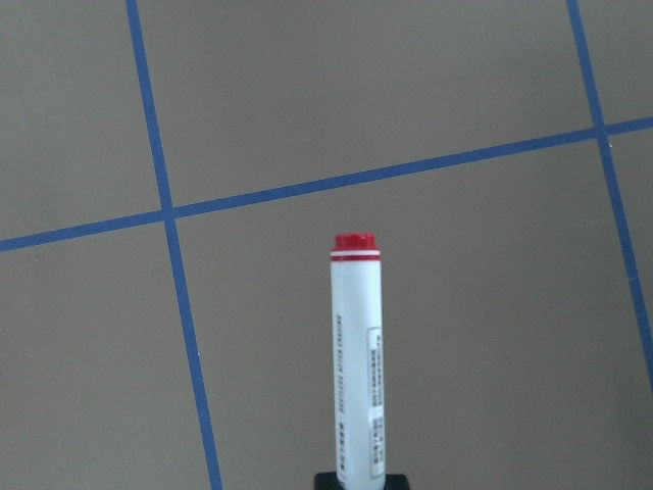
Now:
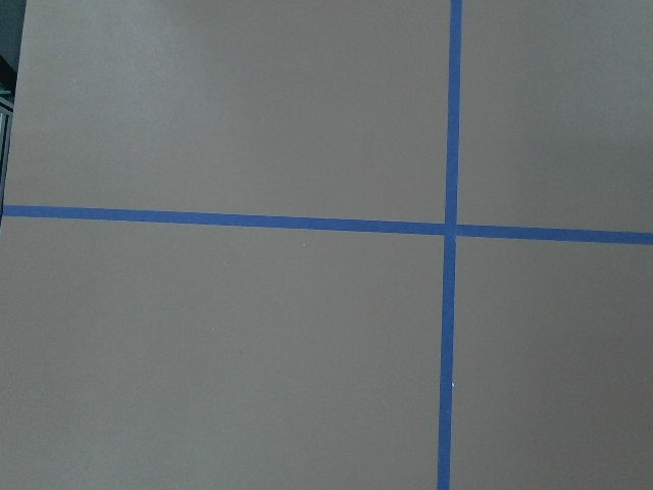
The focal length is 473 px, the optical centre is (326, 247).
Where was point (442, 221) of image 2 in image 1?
[159, 208]
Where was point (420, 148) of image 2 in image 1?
[124, 145]
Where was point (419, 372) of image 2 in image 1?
[167, 350]
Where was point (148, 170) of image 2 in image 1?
out of view
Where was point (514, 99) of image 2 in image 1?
[201, 80]
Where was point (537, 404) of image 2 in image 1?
[277, 352]
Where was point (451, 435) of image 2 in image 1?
[207, 399]
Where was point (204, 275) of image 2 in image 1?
out of view
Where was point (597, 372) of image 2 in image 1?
[323, 310]
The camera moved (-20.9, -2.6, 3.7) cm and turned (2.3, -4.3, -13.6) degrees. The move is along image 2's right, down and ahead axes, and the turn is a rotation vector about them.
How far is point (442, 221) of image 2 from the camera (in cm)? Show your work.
In image 1: (159, 208)
Lens distortion: small
With the camera's turn undone = (159, 208) rotated by (-2.3, 4.3, 13.6) degrees = (209, 195)
Parallax in x = 209 - 442 = -233 px
Pixels from centre = 209 - 326 = -117 px
Depth = (focal length * move right - pixels from centre * move ahead) / parallax = (473 * (-20.9) - (-117) * 3.7) / (-233) = (-9885.7 - (-432.9)) / (-233) = -9452.8 / (-233) = 40.6 cm
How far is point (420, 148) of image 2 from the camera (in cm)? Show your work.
In image 1: (124, 145)
Lens distortion: small
With the camera's turn undone = (124, 145) rotated by (-2.3, 4.3, 13.6) degrees = (192, 128)
Parallax in x = 192 - 420 = -228 px
Pixels from centre = 192 - 326 = -134 px
Depth = (focal length * move right - pixels from centre * move ahead) / parallax = (473 * (-20.9) - (-134) * 3.7) / (-228) = (-9885.7 - (-495.8)) / (-228) = -9389.9 / (-228) = 41.2 cm
